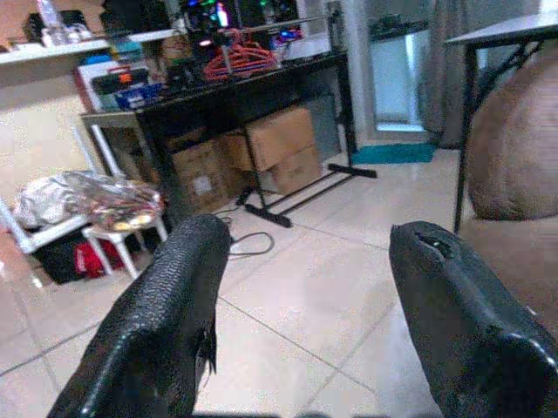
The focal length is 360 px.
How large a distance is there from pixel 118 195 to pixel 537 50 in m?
1.551

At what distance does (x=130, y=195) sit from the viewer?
146.2cm

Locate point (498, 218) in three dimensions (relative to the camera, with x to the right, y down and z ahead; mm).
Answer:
(472, 24, 789)

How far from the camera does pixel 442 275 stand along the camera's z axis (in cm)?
7.3

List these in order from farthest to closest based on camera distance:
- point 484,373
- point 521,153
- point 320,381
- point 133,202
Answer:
point 133,202 → point 320,381 → point 521,153 → point 484,373

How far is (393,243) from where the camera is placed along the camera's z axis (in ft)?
0.323

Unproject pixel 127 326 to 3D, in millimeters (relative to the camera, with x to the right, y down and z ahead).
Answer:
(-25, 19, 57)

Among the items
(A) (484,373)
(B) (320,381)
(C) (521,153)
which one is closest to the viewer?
(A) (484,373)

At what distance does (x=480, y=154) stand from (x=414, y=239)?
0.793 m

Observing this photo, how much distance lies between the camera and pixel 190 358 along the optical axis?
0.066m

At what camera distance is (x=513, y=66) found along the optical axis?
1193 mm

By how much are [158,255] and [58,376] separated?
1429 millimetres

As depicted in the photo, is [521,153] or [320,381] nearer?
[521,153]

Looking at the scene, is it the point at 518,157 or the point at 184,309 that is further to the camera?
the point at 518,157

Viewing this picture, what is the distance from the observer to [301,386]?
3.192 feet

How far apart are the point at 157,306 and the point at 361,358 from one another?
1.061 m

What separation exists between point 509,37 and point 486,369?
1.193 meters

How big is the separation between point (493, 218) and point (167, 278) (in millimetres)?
877

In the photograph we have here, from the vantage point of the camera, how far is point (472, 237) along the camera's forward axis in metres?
0.772

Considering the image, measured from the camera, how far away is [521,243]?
2.267 feet

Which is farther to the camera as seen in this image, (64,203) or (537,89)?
(64,203)

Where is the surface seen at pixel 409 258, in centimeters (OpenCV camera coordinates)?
(3.0, 1.2, 8.7)

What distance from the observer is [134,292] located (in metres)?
0.066
